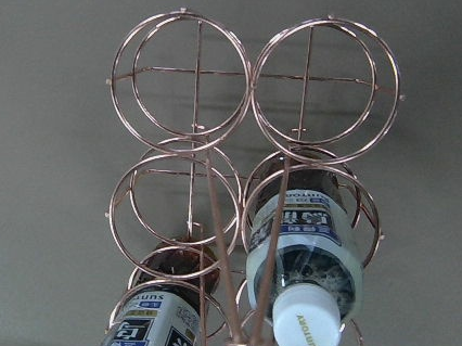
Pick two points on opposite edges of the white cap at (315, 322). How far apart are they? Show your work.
True size ≈ 3.2 cm
Endpoints: (273, 322), (339, 322)
Apparent size = 339 - 273 = 66 px
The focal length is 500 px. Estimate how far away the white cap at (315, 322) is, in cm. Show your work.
Depth = focal length * true size / apparent size = 500 * 3.2 / 66 = 24.2 cm
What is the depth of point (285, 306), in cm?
24.9
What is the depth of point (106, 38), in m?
0.473
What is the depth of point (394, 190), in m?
0.457
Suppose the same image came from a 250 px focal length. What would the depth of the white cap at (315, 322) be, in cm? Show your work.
Depth = focal length * true size / apparent size = 250 * 3.2 / 66 = 12.1 cm
